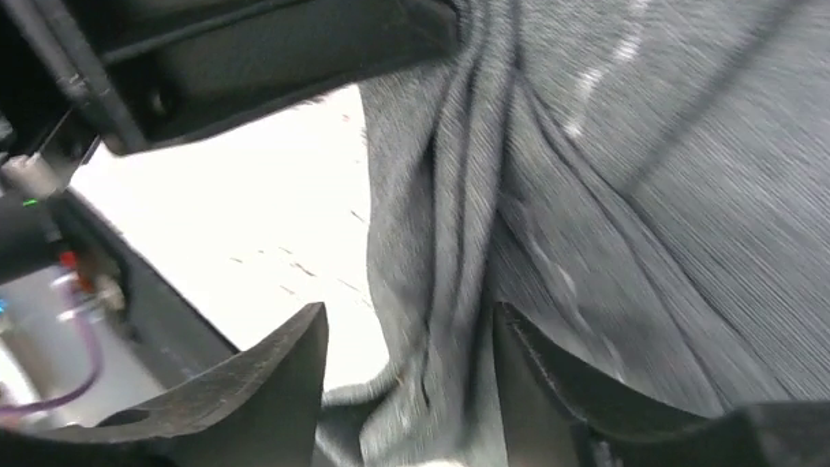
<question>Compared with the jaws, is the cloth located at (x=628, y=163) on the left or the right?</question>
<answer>right</answer>
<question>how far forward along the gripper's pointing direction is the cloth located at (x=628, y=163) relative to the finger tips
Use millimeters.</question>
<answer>about 20 mm</answer>
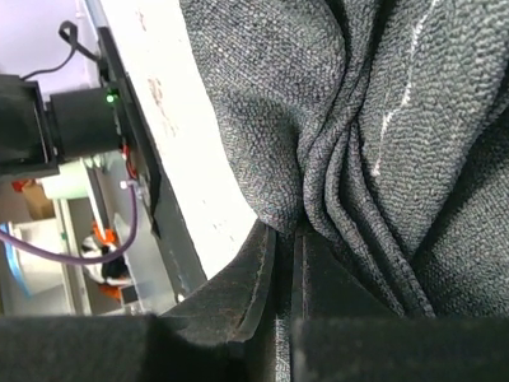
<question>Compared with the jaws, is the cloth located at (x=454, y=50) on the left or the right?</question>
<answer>right</answer>
